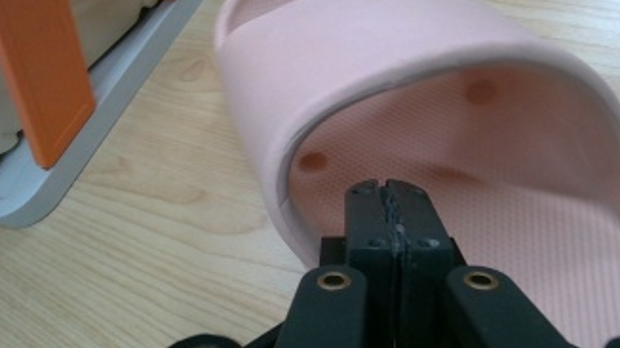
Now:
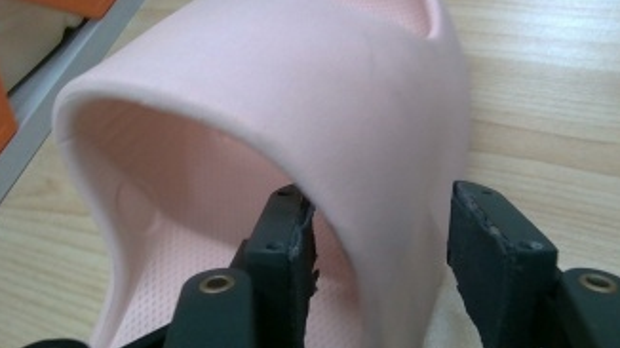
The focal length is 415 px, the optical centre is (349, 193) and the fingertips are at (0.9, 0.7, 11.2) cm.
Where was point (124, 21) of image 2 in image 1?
[197, 3]
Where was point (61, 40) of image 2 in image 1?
[137, 21]
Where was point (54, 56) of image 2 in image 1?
[130, 35]
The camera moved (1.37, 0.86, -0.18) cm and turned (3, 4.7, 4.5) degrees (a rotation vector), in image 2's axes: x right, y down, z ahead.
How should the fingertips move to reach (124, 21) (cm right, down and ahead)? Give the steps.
In image 1: (197, 3)
Lens distortion: small
Without the rotation = (197, 3) rotated by (-3, -4.7, -4.5) degrees = (147, 36)
Disparity in x = 147 - 124 = 23 px
Pixels from centre = 147 - 349 = -202 px
Depth = (focal length * move right - pixels from centre * move ahead) / disparity = (415 * 1.37 - (-202) * (-0.18)) / 23 = (568.55 - 36.36) / 23 = 532.19 / 23 = 23.1 cm
Right of the camera = (x - centre x) * depth / focal length = (124 - 349) * 23.1 / 415 = -12.5 cm
Down from the camera = (y - centre y) * depth / focal length = (21 - 193) * 23.1 / 415 = -9.6 cm
From the fingertips = (right, down, depth) - fingertips = (-12.5, -9.6, 23.1) - (0.9, 0.7, 11.2) = (-13.4, -10.3, 11.9) cm
Would the fingertips close on that exact spot? no
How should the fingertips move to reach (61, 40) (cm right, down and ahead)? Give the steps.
In image 1: (137, 21)
Lens distortion: small
Without the rotation = (137, 21) rotated by (-3, -4.7, -4.5) degrees = (84, 57)
Disparity in x = 84 - 61 = 23 px
Pixels from centre = 84 - 349 = -265 px
Depth = (focal length * move right - pixels from centre * move ahead) / disparity = (415 * 1.37 - (-265) * (-0.18)) / 23 = (568.55 - 47.7) / 23 = 520.85 / 23 = 22.6 cm
Right of the camera ~ -15.8 cm
Down from the camera ~ -8.5 cm
From the fingertips = (right, down, depth) - fingertips = (-15.8, -8.5, 22.6) - (0.9, 0.7, 11.2) = (-16.7, -9.2, 11.4) cm
Would the fingertips close on that exact spot? no
